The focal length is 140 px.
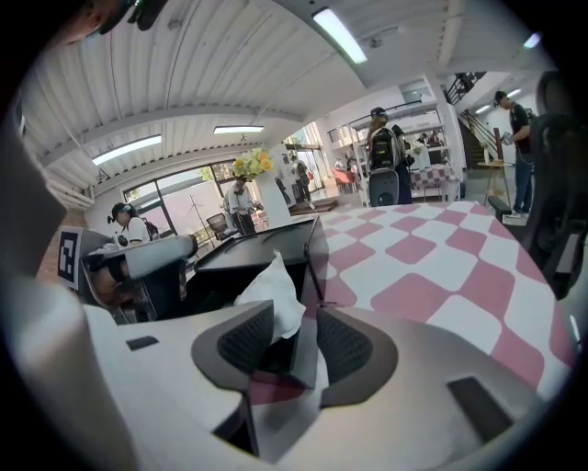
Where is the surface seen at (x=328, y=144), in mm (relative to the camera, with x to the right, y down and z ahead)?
(1552, -4004, 5618)

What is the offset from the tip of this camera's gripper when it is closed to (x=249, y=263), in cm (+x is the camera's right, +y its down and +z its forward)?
(-5.8, -0.8, 8.8)

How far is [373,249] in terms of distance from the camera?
0.794 feet

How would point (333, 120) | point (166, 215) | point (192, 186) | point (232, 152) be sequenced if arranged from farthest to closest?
point (333, 120) → point (232, 152) → point (192, 186) → point (166, 215)

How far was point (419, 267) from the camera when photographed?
158mm

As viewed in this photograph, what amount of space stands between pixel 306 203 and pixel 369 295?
4603 mm

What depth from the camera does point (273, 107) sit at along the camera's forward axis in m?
2.570

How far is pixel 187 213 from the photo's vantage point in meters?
3.413

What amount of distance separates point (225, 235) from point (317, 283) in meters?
3.520

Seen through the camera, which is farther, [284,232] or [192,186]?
[192,186]

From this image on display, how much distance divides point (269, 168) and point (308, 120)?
4.355 metres

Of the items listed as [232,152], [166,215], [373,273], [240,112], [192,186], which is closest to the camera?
[373,273]

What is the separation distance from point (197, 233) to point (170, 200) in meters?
1.226

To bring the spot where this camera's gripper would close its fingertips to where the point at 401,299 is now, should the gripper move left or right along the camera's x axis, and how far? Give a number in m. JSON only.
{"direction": "right", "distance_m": 0.133}

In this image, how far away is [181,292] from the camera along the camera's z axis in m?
0.154

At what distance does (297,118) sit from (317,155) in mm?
2653

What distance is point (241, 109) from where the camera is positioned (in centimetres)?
217.2

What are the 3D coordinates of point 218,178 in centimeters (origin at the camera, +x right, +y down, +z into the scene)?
(-238.5, -171.6, 386.8)

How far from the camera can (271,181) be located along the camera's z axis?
0.511 metres

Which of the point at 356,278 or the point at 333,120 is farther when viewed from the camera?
the point at 333,120

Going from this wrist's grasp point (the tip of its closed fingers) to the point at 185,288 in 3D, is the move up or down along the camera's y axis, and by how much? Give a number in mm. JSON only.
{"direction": "down", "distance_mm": 29}

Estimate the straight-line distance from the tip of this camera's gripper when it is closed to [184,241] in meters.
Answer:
0.132

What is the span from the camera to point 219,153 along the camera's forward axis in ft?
11.804

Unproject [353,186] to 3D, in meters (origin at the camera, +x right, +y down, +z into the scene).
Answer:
(2.315, -1.829, 5.070)

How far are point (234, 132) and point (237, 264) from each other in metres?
4.345

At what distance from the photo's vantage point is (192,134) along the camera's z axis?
7.693 ft

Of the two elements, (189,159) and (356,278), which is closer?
(356,278)
